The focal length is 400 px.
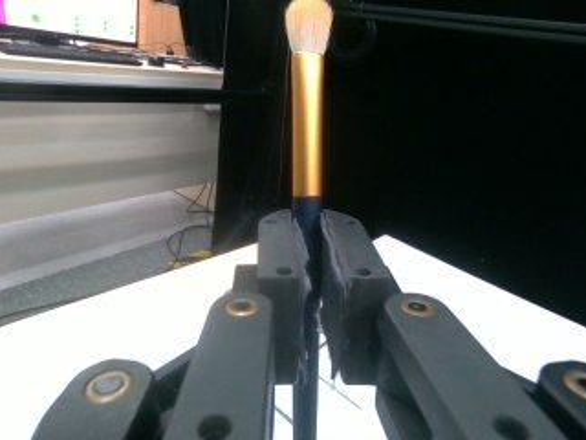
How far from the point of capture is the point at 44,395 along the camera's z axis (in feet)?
0.79

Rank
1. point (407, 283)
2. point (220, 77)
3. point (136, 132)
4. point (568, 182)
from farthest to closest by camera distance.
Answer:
1. point (220, 77)
2. point (136, 132)
3. point (568, 182)
4. point (407, 283)

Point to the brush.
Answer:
[306,110]

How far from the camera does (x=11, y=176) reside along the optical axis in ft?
3.83

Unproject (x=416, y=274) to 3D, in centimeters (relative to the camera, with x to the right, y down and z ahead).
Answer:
(14.8, 6.5, 48.7)

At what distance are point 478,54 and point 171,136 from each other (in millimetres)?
1114

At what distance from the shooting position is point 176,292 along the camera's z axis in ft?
1.29

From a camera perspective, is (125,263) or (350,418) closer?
(350,418)

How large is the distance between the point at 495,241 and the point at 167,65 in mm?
1337

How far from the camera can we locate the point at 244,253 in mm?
493

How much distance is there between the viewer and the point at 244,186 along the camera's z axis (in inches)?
58.30

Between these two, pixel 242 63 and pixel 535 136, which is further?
pixel 242 63

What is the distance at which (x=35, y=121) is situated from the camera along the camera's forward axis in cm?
116.3

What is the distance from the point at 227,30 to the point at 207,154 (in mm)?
696

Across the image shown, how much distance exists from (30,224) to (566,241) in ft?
5.92

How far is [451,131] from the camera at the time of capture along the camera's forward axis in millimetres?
1132

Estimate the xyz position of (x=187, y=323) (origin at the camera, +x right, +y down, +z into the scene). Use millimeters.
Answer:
(-97, 95, 358)

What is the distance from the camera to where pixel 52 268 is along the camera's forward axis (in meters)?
1.46
